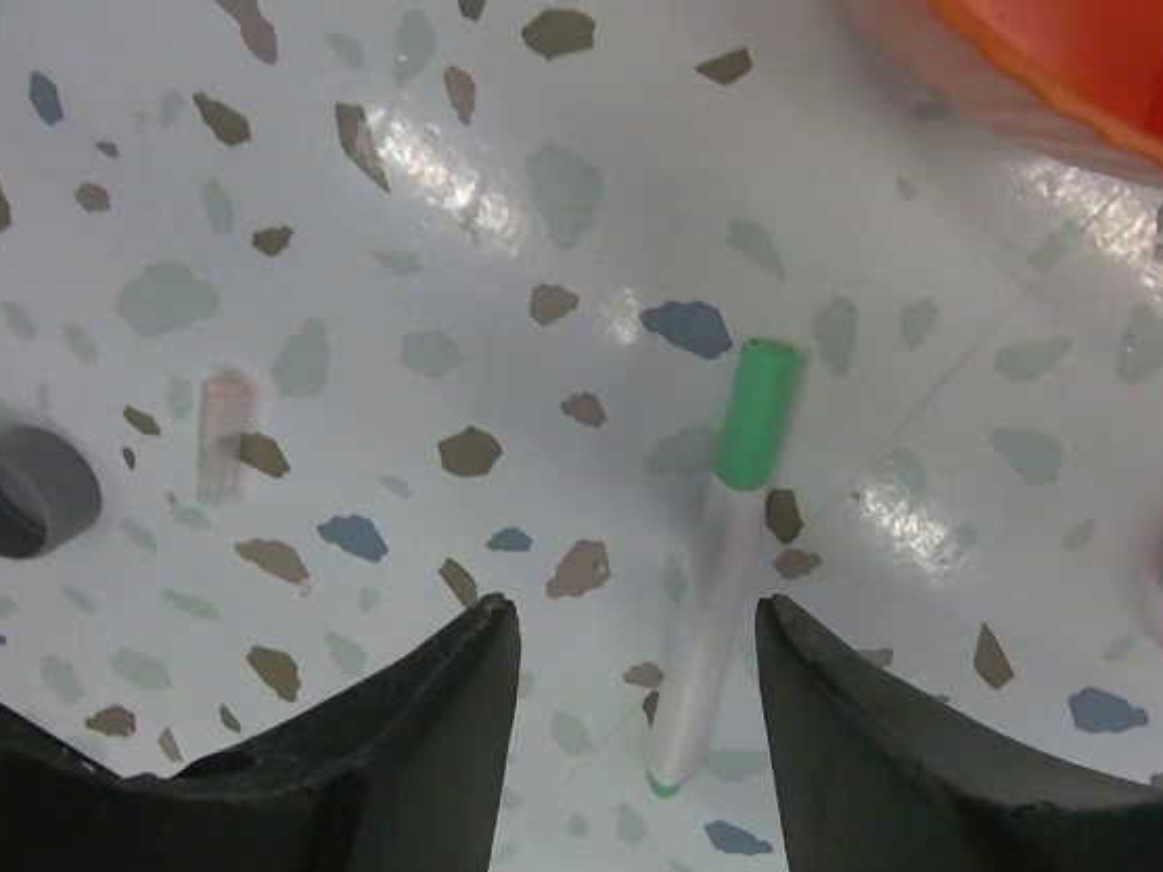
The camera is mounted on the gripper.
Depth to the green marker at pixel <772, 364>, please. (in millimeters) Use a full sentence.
Seen from the camera, the green marker at pixel <772, 364> lies at a depth of 167 millimeters.
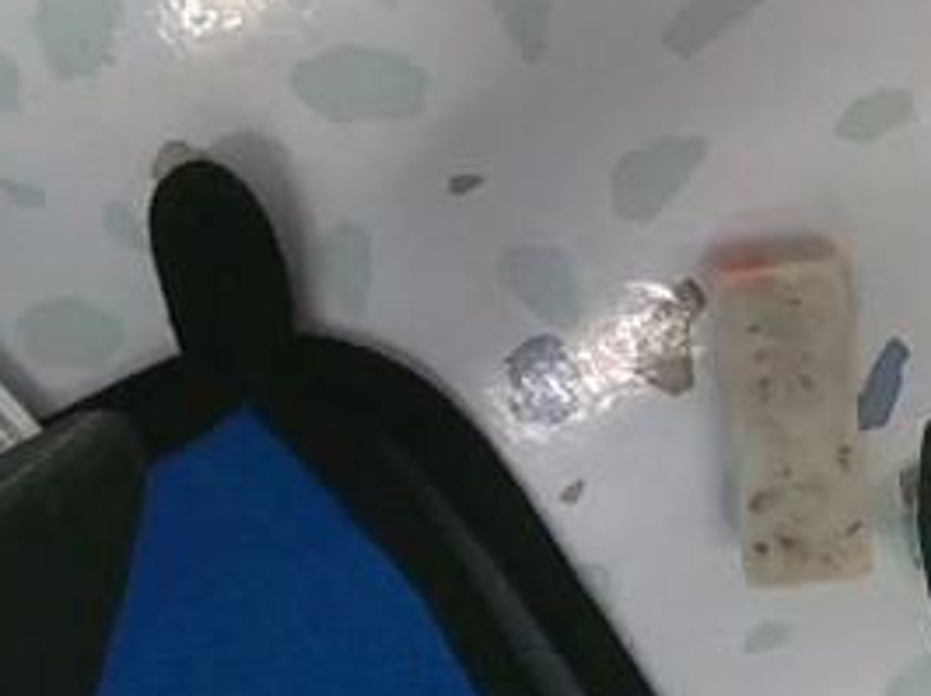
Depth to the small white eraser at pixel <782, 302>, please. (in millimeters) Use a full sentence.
Seen from the camera, the small white eraser at pixel <782, 302> lies at a depth of 201 millimeters.
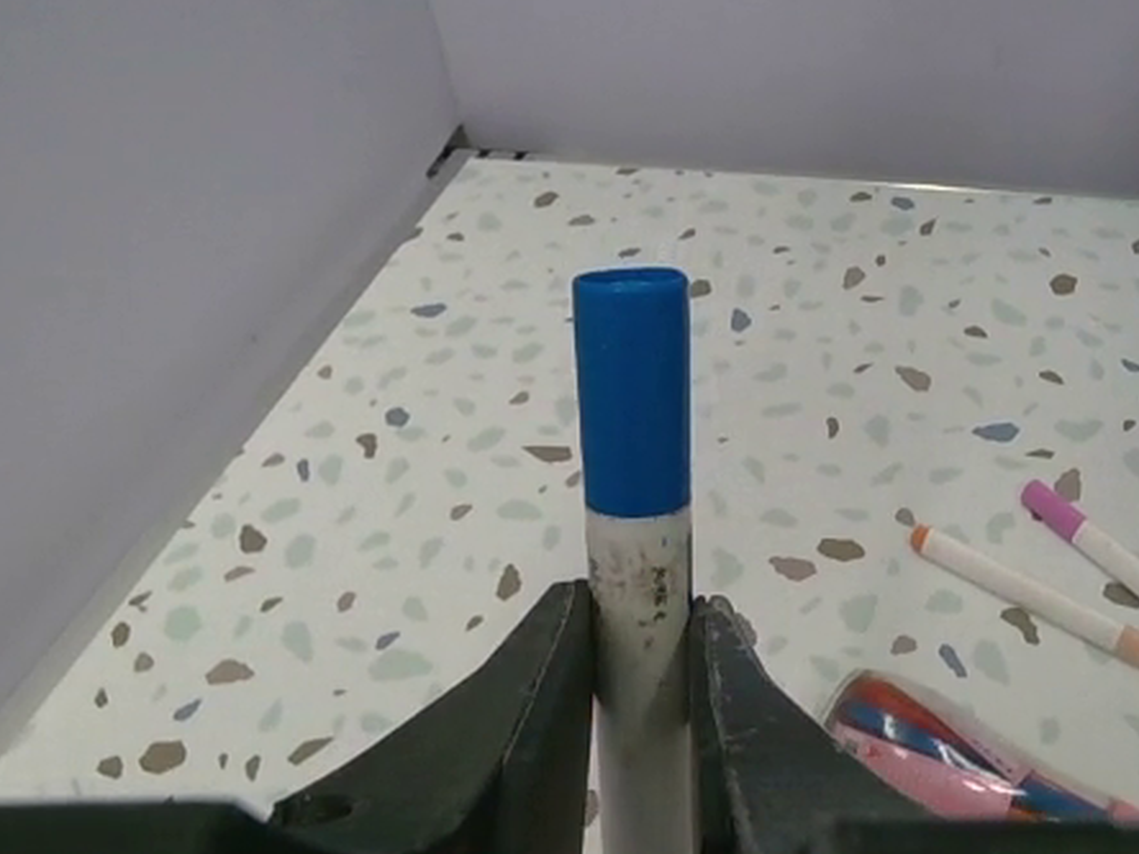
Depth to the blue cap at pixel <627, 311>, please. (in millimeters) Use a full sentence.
Seen from the camera, the blue cap at pixel <627, 311> lies at a depth of 125 millimeters.
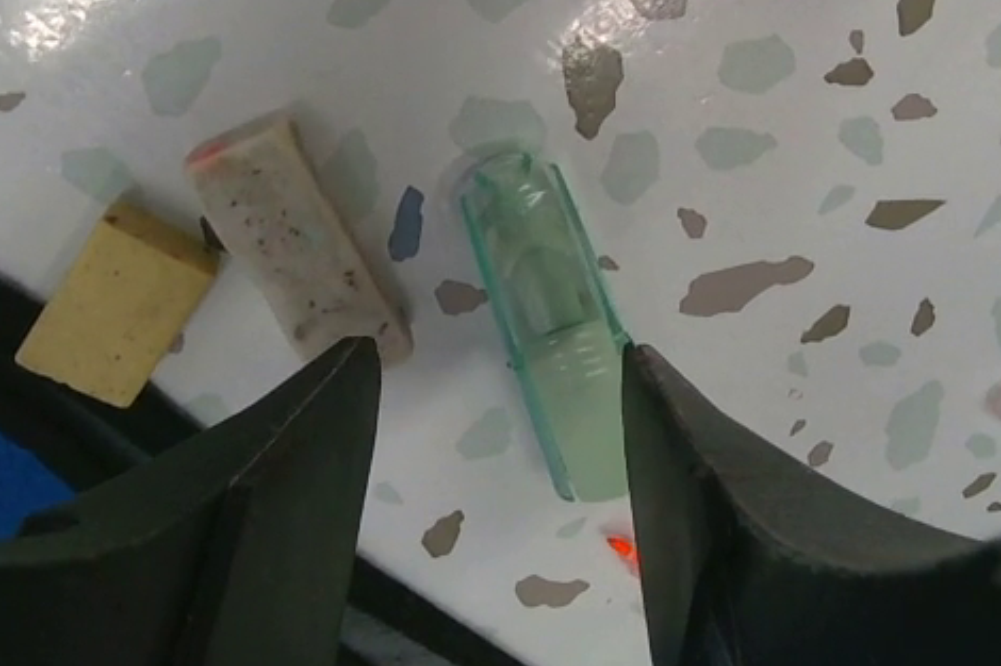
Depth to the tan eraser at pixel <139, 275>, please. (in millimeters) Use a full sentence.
Seen from the camera, the tan eraser at pixel <139, 275> lies at a depth of 148 millimeters.
